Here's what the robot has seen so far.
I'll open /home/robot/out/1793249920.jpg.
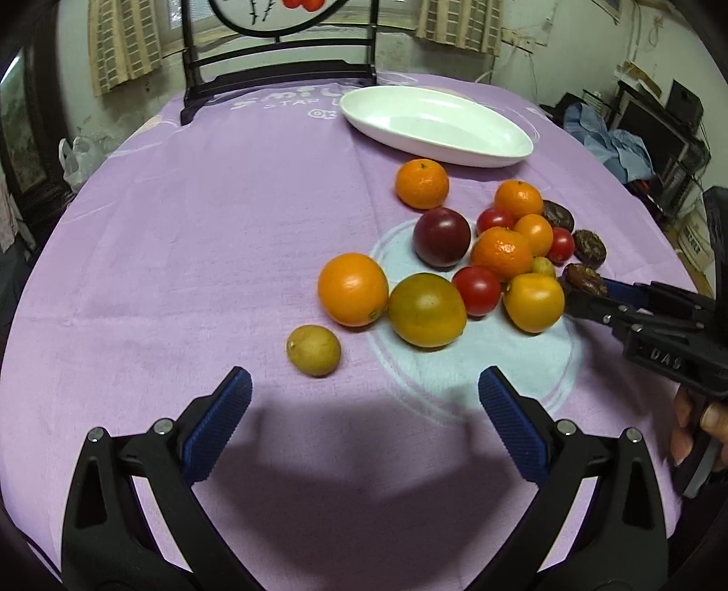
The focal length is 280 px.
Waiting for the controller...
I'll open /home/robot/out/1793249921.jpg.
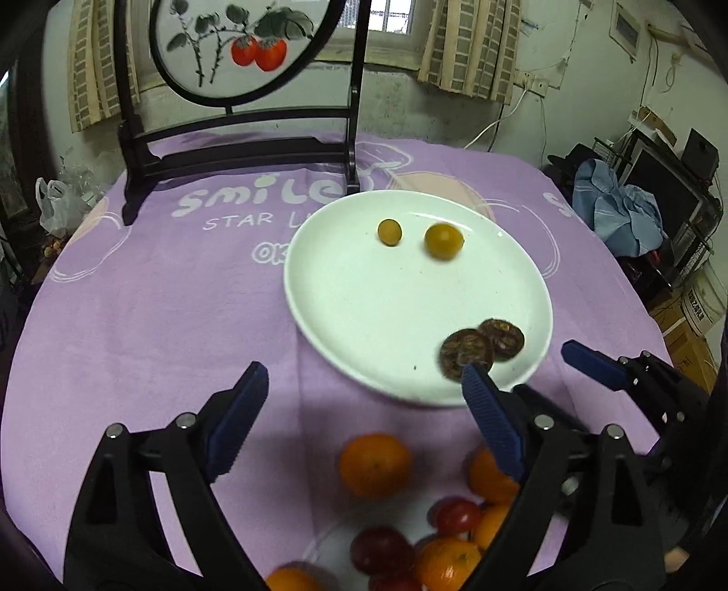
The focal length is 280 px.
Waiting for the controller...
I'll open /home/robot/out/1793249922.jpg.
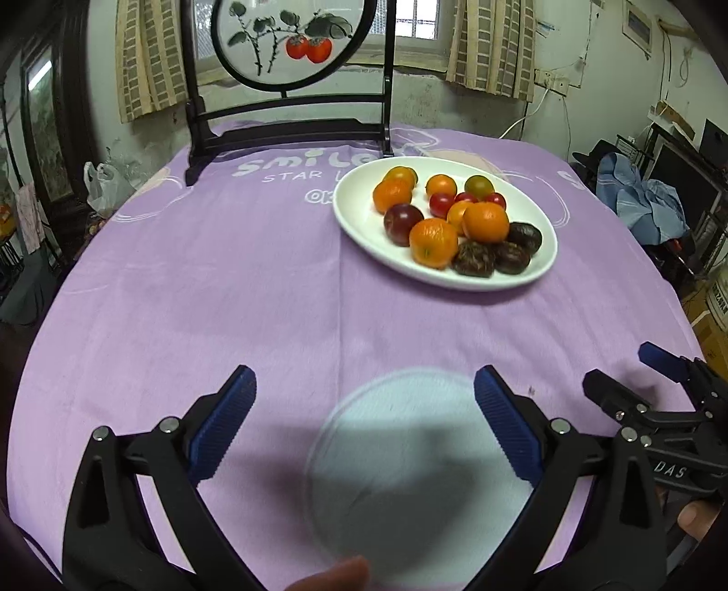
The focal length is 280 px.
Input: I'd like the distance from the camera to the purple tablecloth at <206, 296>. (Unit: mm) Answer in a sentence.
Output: The z-distance from the camera to the purple tablecloth at <206, 296> is 225 mm.
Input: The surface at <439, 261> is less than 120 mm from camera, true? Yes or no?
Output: No.
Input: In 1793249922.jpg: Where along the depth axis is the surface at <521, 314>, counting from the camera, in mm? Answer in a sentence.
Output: The distance from the camera to the surface at <521, 314> is 225 mm.
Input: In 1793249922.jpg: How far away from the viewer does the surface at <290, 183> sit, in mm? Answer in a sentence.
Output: The distance between the lens and the surface at <290, 183> is 352 mm.
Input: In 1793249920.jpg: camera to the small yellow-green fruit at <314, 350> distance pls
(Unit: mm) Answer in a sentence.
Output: Seen from the camera, the small yellow-green fruit at <314, 350> lies at a depth of 123 mm.
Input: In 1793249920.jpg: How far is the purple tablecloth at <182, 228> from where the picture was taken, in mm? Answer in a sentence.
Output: Along the camera's viewing axis, the purple tablecloth at <182, 228> is 190 mm out.
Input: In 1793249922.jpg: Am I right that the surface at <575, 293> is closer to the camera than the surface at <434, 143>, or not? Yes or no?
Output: Yes.
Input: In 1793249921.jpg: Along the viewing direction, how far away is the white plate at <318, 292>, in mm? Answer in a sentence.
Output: The distance from the camera to the white plate at <318, 292> is 239 mm.
